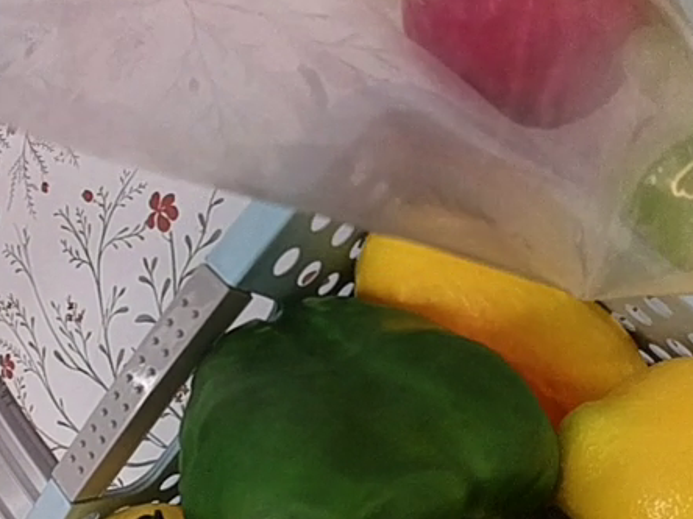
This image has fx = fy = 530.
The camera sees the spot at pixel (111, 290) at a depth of 23.1 cm.
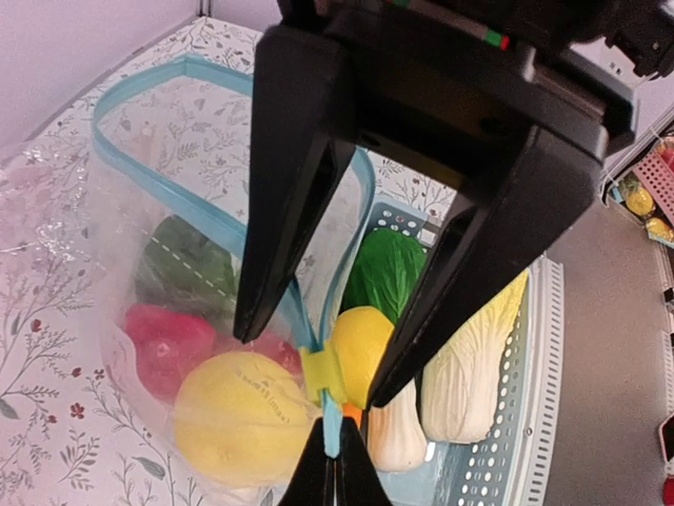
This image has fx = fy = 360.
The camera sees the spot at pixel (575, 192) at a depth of 6.3 cm.
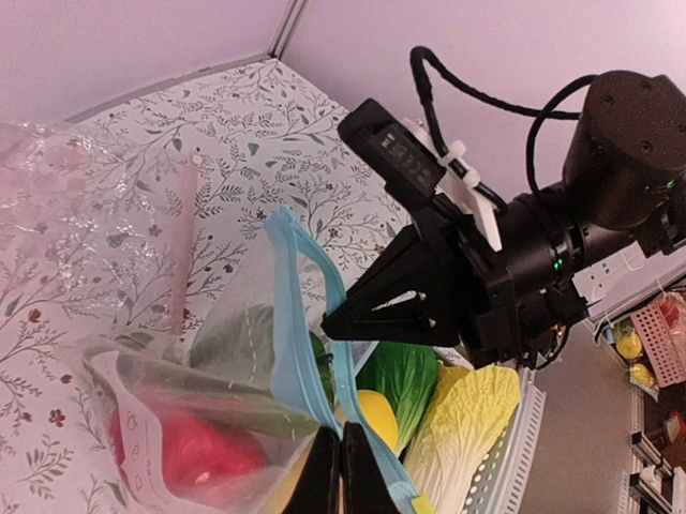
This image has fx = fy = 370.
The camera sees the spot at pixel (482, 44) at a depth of 57.4 cm.
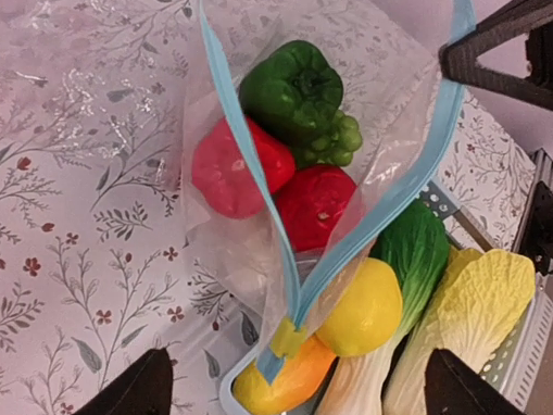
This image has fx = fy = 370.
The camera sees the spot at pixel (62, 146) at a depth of 33.0 cm.
